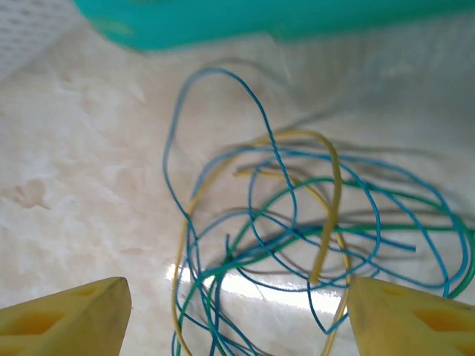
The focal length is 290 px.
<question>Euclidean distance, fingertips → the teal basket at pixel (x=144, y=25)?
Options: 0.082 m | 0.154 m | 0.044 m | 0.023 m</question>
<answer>0.082 m</answer>
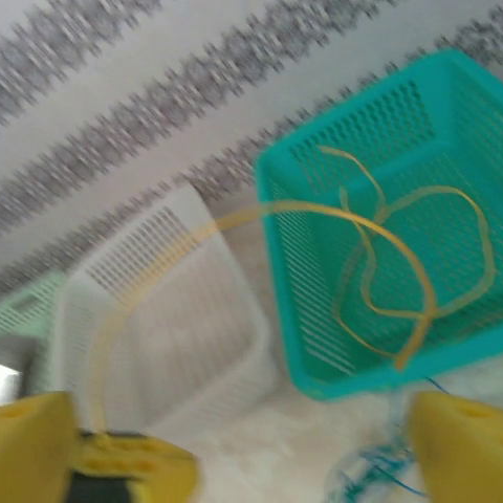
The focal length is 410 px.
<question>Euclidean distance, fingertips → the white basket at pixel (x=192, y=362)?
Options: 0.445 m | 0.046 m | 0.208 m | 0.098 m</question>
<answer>0.445 m</answer>
